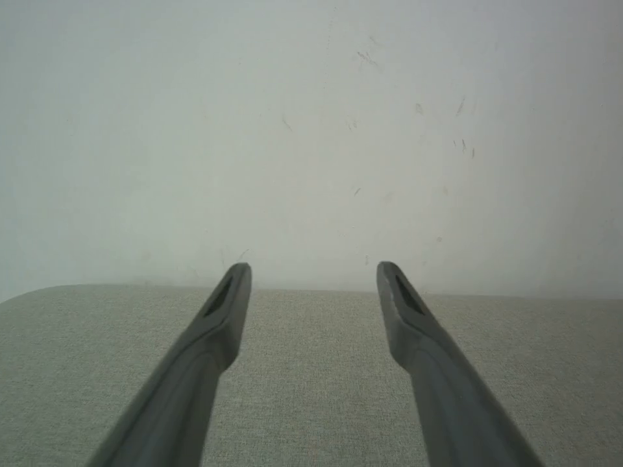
[request] Depth check: which is nearer the camera, the point at (279, 445) or the point at (27, 139)? Answer in a sentence.
[reply] Comparing the point at (279, 445) and the point at (27, 139), the smaller distance from the camera belongs to the point at (279, 445).
[request] Straight-line distance, the point at (27, 139) to the point at (454, 366), in cm? Answer in a sentence.
[reply] As the crow flies, the point at (27, 139) to the point at (454, 366) is 69.8 cm.
[request] What's the distance from my viewpoint to the point at (593, 43), in cm? Answer in a sentence.
[reply] Along the camera's viewing axis, the point at (593, 43) is 41.9 cm out.
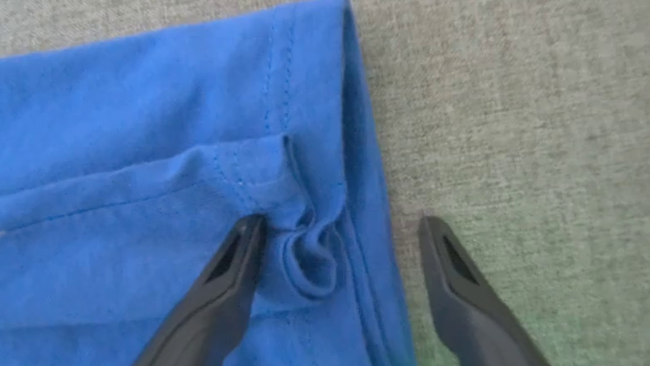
[request] Depth check: which is nearer the camera, the point at (493, 331) or the point at (565, 39)? Answer in a sentence.
[reply] Comparing the point at (493, 331) and the point at (565, 39), the smaller distance from the camera belongs to the point at (493, 331).
[request] Straight-line distance, the point at (241, 291) to the point at (373, 258), in cm? Answer in a sentence.
[reply] As the crow flies, the point at (241, 291) to the point at (373, 258) is 3.1 cm.
[request] What's the distance from my viewpoint to the point at (21, 361), in cm? Answer in a sentence.
[reply] Along the camera's viewing axis, the point at (21, 361) is 10.4 cm out.
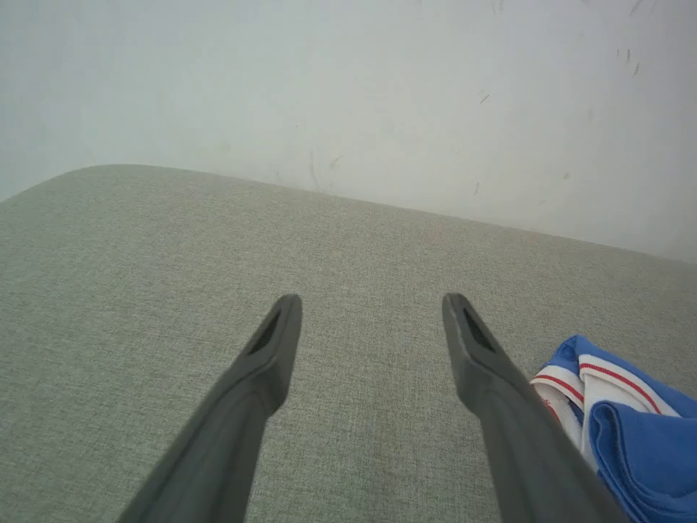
[request] Depth check: which is nearer the camera, the point at (200, 314) or the point at (105, 213)? Answer in a sentence.
[reply] Comparing the point at (200, 314) and the point at (105, 213), the smaller distance from the camera belongs to the point at (200, 314).
[request] Straight-line distance, the point at (393, 505) to the point at (691, 479), in cm? Answer in a sentence.
[reply] As the crow flies, the point at (393, 505) to the point at (691, 479) is 15.0 cm.
[request] What's the distance from my viewpoint to the point at (393, 505), in cm? Answer in a sentence.
[reply] Along the camera's viewing axis, the point at (393, 505) is 17.0 cm out.
